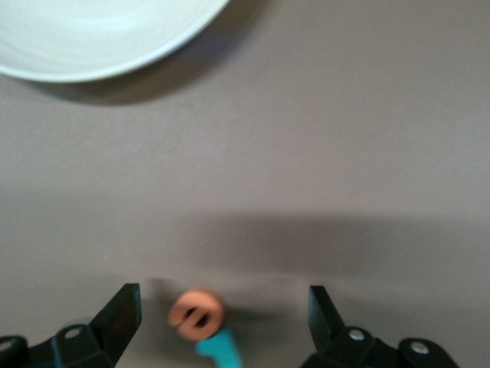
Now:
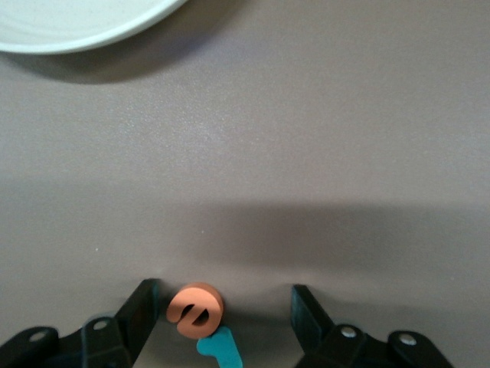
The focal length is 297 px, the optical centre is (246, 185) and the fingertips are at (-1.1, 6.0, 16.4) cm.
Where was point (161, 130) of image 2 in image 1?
[167, 149]
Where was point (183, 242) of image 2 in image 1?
[185, 250]
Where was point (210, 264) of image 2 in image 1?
[211, 270]
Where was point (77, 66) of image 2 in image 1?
[93, 90]
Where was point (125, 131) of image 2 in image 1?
[134, 149]
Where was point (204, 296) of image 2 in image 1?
[206, 301]
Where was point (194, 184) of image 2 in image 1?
[196, 197]
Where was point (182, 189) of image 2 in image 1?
[185, 202]
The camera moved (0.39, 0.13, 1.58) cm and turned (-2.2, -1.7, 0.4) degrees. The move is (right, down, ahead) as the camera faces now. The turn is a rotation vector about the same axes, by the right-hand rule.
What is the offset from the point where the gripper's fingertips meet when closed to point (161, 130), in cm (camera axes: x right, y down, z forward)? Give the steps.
Same point in image 1: (167, 149)
Lens distortion: small
Corrected for the turn = (167, 149) rotated by (2.2, 1.7, -0.4) degrees = (176, 138)
Parallax in x = 176 − 161 = 15 px
Pixels from centre = 176 − 246 = -70 px
Depth = (focal length × move right − pixels from centre × move ahead) / parallax = (297 × 0.39 − (-70) × 1.58) / 15 = (115.83 − (-110.6)) / 15 = 226.43 / 15 = 15.1 cm
Right of the camera = (x − centre x) × depth / focal length = (161 − 246) × 15.1 / 297 = -4.3 cm
Down from the camera = (y − centre y) × depth / focal length = (130 − 185) × 15.1 / 297 = -2.8 cm
From the fingertips = (right, down, depth) − fingertips = (-4.3, -2.8, 15.1) − (-1.1, 6.0, 16.4) = (-3.2, -8.8, -1.3) cm
Would the fingertips close on that exact spot? no
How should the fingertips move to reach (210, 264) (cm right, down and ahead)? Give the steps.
Same point in image 1: (211, 270)
Lens distortion: small
Corrected for the turn = (211, 270) rotated by (2.2, 1.7, -0.4) degrees = (221, 258)
Parallax in x = 221 − 210 = 11 px
Pixels from centre = 221 − 246 = -25 px
Depth = (focal length × move right − pixels from centre × move ahead) / parallax = (297 × 0.39 − (-25) × 1.58) / 11 = (115.83 − (-39.5)) / 11 = 155.33 / 11 = 14.1 cm
Right of the camera = (x − centre x) × depth / focal length = (210 − 246) × 14.1 / 297 = -1.7 cm
Down from the camera = (y − centre y) × depth / focal length = (264 − 185) × 14.1 / 297 = 3.8 cm
From the fingertips = (right, down, depth) − fingertips = (-1.7, 3.8, 14.1) − (-1.1, 6.0, 16.4) = (-0.6, -2.2, -2.3) cm
Would the fingertips close on that exact spot? no
